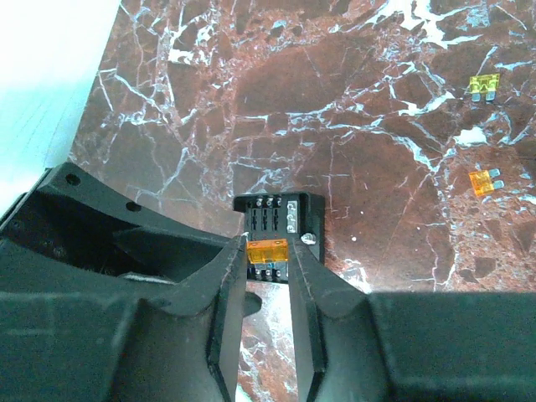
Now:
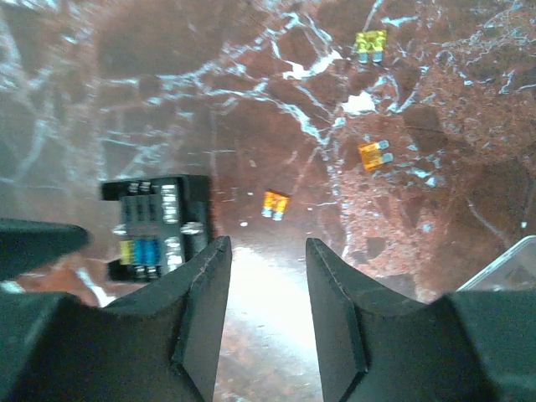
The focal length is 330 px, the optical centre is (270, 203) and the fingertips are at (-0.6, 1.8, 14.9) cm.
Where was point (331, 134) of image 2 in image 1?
[441, 163]
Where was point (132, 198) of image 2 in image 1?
[258, 210]
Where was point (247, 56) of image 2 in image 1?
[366, 97]
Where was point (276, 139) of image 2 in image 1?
[389, 166]
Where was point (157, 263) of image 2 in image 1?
[275, 267]
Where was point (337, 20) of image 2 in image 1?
[452, 66]
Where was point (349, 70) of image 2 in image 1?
[462, 108]
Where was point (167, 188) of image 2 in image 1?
[290, 203]
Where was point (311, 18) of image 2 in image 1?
[426, 65]
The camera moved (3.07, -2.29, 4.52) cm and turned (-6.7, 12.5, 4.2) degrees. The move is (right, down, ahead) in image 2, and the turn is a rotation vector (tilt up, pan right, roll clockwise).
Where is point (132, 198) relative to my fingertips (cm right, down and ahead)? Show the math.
In image 1: (258, 210)
Lens distortion: small
With the camera's turn undone = (258, 210) rotated by (6.7, -12.5, -4.2) degrees = (183, 174)
Shift in x = 183 - 132 = 51 px
Pixels from centre = 183 - 270 = -87 px
Depth = (focal length · move right - pixels from centre · move ahead) / shift = (330 · 3.07 - (-87) · 4.52) / 51 = (1013.1 - (-393.24)) / 51 = 1406.34 / 51 = 27.6 cm
Right of the camera = (x - centre x) · depth / focal length = (132 - 270) · 27.6 / 330 = -11.5 cm
Down from the camera = (y - centre y) · depth / focal length = (198 - 203) · 27.6 / 330 = -0.4 cm
Offset = (right, down, depth) - fingertips = (-11.5, -0.4, 27.6) - (-0.6, 1.8, 14.9) = (-10.9, -2.2, 12.7) cm
Would the fingertips close on that exact spot? no
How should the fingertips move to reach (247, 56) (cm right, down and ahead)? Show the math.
In image 1: (366, 97)
Lens distortion: small
With the camera's turn undone = (366, 97) rotated by (6.7, -12.5, -4.2) degrees = (285, 53)
Shift in x = 285 - 247 = 38 px
Pixels from centre = 285 - 270 = 15 px
Depth = (focal length · move right - pixels from centre · move ahead) / shift = (330 · 3.07 - 15 · 4.52) / 38 = (1013.1 - 67.8) / 38 = 945.3 / 38 = 24.9 cm
Right of the camera = (x - centre x) · depth / focal length = (247 - 270) · 24.9 / 330 = -1.7 cm
Down from the camera = (y - centre y) · depth / focal length = (56 - 203) · 24.9 / 330 = -11.1 cm
Offset = (right, down, depth) - fingertips = (-1.7, -11.1, 24.9) - (-0.6, 1.8, 14.9) = (-1.1, -12.9, 10.0) cm
Would the fingertips close on that exact spot? no
